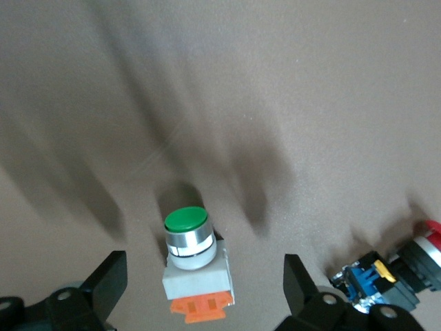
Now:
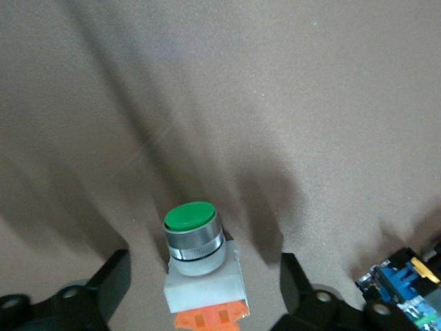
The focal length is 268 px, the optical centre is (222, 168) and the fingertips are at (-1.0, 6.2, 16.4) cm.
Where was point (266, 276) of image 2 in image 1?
[251, 272]
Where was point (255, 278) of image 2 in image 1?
[241, 273]
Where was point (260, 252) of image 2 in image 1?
[246, 251]
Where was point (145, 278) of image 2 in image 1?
[146, 270]
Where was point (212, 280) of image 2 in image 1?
[203, 273]
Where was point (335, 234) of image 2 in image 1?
[312, 236]
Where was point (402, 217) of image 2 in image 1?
[370, 225]
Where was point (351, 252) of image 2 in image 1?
[326, 254]
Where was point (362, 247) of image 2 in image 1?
[335, 249]
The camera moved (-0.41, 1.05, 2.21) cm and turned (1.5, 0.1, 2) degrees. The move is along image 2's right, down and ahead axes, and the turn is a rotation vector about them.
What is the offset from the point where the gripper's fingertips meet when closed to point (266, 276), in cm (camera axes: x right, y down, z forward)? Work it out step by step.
Same point in image 1: (251, 272)
Lens distortion: small
Without the rotation = (251, 272) rotated by (-1.5, -0.1, -2) degrees = (255, 279)
Disparity in x = 255 - 266 = -11 px
Pixels from centre = 255 - 222 = 33 px
Depth = (focal length * move right - pixels from centre * move ahead) / disparity = (268 * (-0.41) - 33 * 2.21) / (-11) = (-109.88 - 72.93) / (-11) = -182.81 / (-11) = 16.6 cm
Right of the camera = (x - centre x) * depth / focal length = (266 - 222) * 16.6 / 268 = 2.7 cm
Down from the camera = (y - centre y) * depth / focal length = (276 - 168) * 16.6 / 268 = 6.7 cm
From the fingertips = (right, down, depth) - fingertips = (2.7, 6.7, 16.6) - (-1.0, 6.2, 16.4) = (3.7, 0.5, 0.2) cm
Is that point where the fingertips would close? maybe
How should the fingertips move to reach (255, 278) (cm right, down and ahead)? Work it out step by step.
Same point in image 1: (241, 273)
Lens distortion: small
Without the rotation = (241, 273) rotated by (-1.5, -0.1, -2) degrees = (245, 280)
Disparity in x = 245 - 255 = -10 px
Pixels from centre = 245 - 222 = 23 px
Depth = (focal length * move right - pixels from centre * move ahead) / disparity = (268 * (-0.41) - 23 * 2.21) / (-10) = (-109.88 - 50.83) / (-10) = -160.71 / (-10) = 16.1 cm
Right of the camera = (x - centre x) * depth / focal length = (255 - 222) * 16.1 / 268 = 2.0 cm
Down from the camera = (y - centre y) * depth / focal length = (278 - 168) * 16.1 / 268 = 6.6 cm
From the fingertips = (right, down, depth) - fingertips = (2.0, 6.6, 16.1) - (-1.0, 6.2, 16.4) = (3.0, 0.4, -0.3) cm
Is that point where the fingertips would close? maybe
